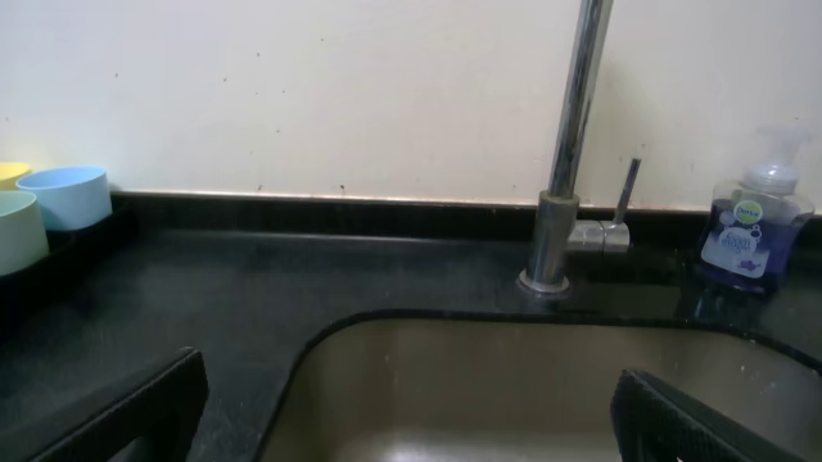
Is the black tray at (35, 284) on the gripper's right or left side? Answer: left
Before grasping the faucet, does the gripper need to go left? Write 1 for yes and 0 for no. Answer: 0
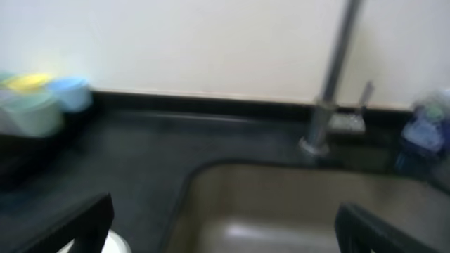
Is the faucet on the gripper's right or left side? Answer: right
